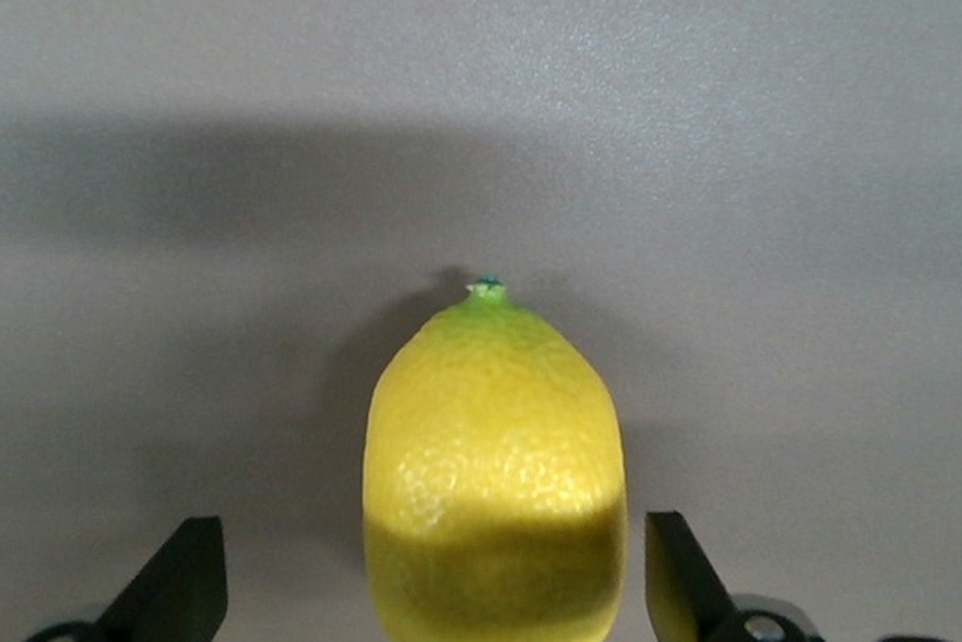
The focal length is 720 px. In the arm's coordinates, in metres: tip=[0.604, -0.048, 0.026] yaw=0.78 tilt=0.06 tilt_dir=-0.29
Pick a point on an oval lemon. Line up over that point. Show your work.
Oval lemon: pixel (494, 494)
Spot straight below the gripper: (436, 524)
Offset right in the picture ~ 0.013 m
Offset up in the picture ~ 0.021 m
Picture right, in the arm's axes = (cos(yaw), sin(yaw)) = (cos(0.78), sin(0.78)) = (0.711, 0.703)
Picture up, in the arm's axes = (-sin(yaw), cos(yaw)) = (-0.703, 0.711)
Move = offset right * picture right + offset up * picture up = 0.013 * (0.711, 0.703) + 0.021 * (-0.703, 0.711) = (-0.006, 0.024) m
Goal = tip + move = (0.604, -0.048) + (-0.006, 0.024) = (0.598, -0.024) m
Length of the move = sqrt((-0.006)**2 + 0.024**2) = 0.025 m
Lined up to begin with (within 0.02 m)? 0.025 >= 0.02, so no
